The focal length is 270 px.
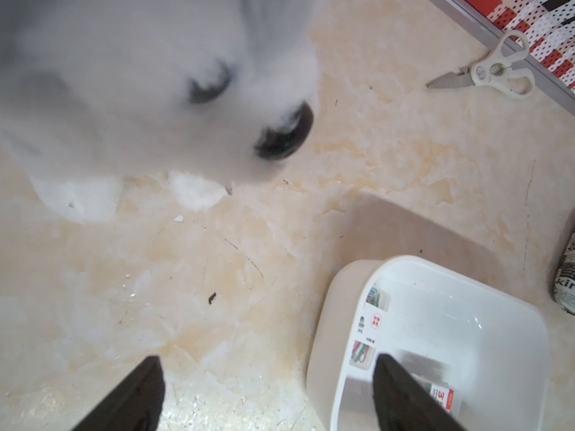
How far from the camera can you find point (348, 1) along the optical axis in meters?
0.289

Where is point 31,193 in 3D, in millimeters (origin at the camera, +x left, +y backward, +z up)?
(179, -178, 14)

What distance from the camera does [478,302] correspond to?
0.315 meters

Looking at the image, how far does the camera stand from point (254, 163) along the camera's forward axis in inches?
3.19

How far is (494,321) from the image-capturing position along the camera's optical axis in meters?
0.329

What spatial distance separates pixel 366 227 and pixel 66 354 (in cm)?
27.3

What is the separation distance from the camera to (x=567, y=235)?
43.7 cm

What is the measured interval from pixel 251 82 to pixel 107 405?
0.084 m

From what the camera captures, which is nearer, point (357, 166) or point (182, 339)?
point (182, 339)

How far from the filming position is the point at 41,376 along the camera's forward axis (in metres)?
0.179

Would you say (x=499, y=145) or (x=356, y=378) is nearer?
(x=356, y=378)

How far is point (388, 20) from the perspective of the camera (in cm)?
31.1

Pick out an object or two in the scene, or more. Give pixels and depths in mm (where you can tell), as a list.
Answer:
- white plush dog (125,78)
- box (465,332): 340 mm

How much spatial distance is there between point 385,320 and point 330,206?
12.6 centimetres

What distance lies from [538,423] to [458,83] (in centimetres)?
34.8

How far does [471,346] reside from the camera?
1.121 feet

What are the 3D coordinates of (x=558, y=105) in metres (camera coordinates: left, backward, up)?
(-0.395, -0.437, 0.151)

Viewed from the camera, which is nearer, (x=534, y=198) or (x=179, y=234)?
(x=179, y=234)
